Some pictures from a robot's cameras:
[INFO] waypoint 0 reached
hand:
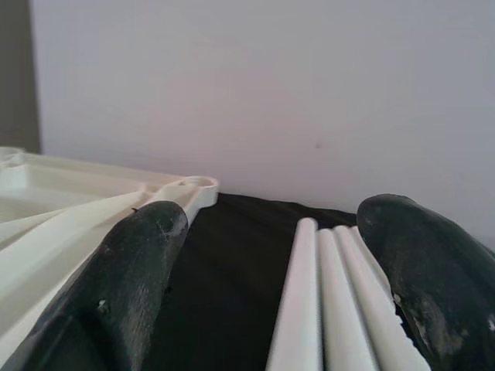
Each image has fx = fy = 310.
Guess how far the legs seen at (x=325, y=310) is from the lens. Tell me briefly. Looks like 11.5 inches.
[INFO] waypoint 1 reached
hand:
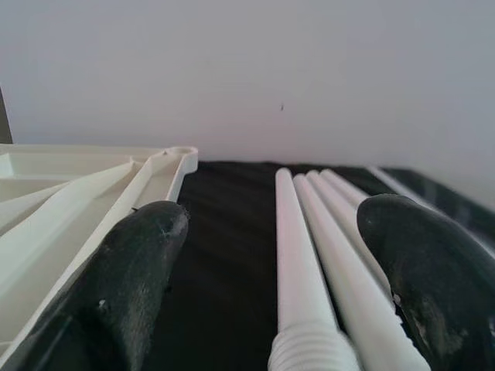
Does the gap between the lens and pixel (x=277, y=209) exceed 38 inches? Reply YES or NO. NO
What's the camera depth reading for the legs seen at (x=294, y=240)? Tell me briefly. It's roughly 12.9 inches from the lens.
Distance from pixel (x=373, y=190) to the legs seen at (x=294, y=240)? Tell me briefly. roughly 11.6 inches
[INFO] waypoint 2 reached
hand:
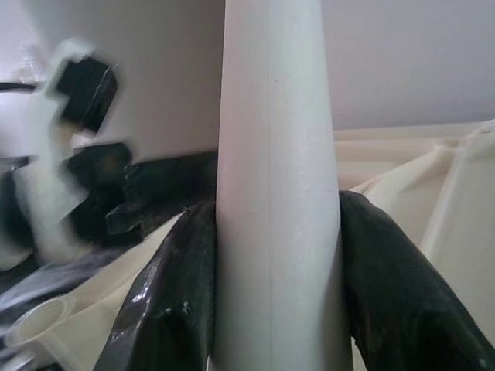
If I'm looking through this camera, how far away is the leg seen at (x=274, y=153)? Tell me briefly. About 3.0 inches.
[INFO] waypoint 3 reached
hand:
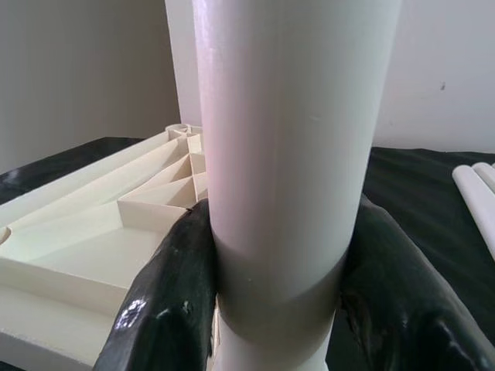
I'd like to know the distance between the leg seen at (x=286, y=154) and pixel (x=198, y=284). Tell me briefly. Somewhere around 1.2 inches.
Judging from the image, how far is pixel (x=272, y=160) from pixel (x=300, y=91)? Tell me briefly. It's about 0.5 inches.
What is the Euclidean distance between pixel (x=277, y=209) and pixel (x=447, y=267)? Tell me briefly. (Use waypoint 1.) 14.1 inches
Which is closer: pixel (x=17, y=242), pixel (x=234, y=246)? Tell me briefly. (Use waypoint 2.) Pixel (x=234, y=246) is in front.
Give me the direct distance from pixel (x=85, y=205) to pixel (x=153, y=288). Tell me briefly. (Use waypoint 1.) roughly 13.6 inches
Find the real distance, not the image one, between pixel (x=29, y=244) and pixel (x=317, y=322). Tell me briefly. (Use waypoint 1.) It comes to 10.0 inches.
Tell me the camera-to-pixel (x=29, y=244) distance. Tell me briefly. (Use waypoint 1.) 10.9 inches, roughly.
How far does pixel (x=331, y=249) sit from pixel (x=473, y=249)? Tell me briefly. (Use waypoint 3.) approx 11.7 inches
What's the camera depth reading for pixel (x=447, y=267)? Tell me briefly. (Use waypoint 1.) 2.5 inches or so.
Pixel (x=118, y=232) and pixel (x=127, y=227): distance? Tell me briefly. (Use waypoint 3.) It's about 0.4 inches.
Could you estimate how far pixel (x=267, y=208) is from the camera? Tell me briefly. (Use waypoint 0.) That's 20.8 inches.
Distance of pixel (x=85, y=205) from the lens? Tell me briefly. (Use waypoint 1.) That's 14.6 inches.
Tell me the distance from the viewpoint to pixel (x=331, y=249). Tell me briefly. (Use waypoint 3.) It's 2.6 inches away.
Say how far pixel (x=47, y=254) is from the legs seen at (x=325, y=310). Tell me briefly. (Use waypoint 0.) Roughly 10.7 inches.
